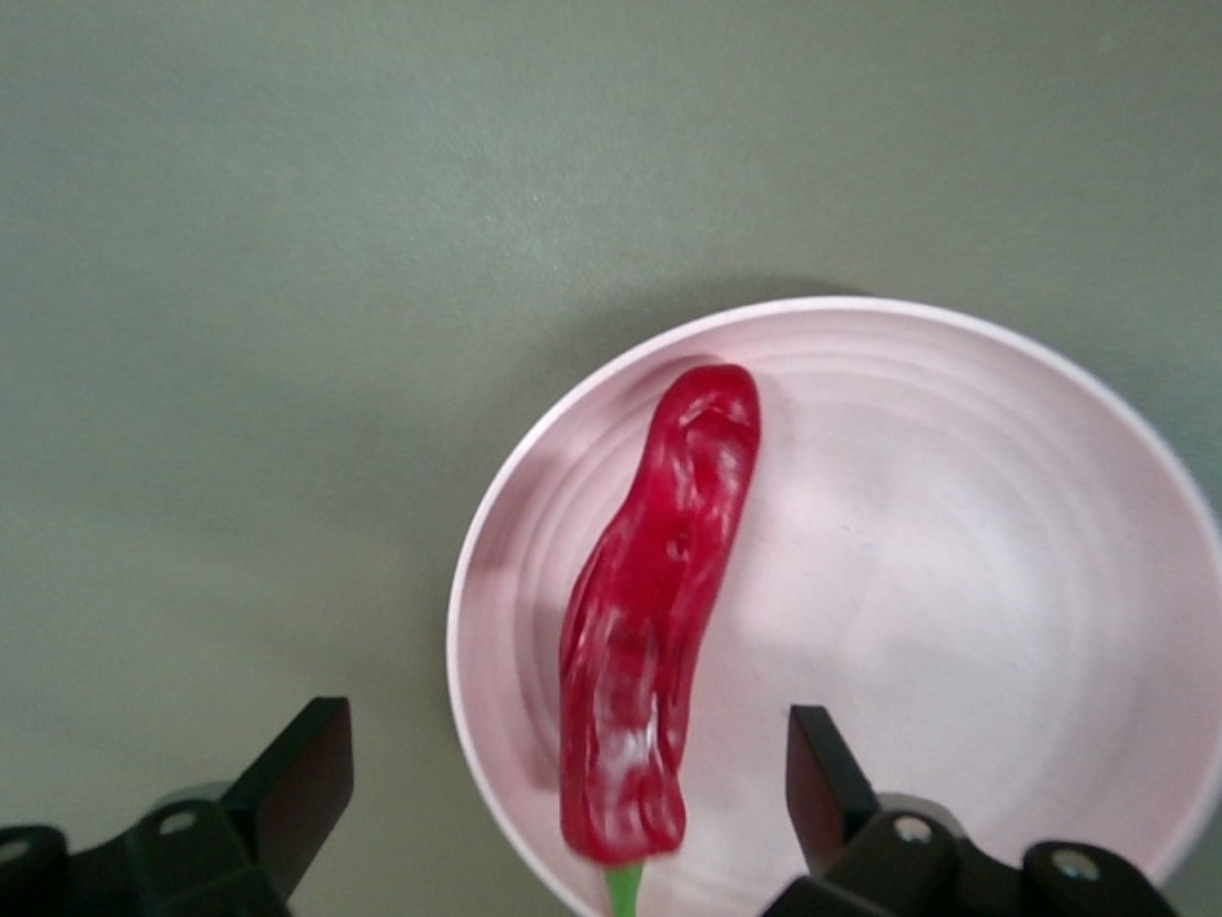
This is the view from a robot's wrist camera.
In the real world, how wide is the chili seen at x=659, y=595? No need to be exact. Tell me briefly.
That'd be about 34 mm.

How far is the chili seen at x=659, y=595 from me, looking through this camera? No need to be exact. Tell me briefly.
Around 181 mm.

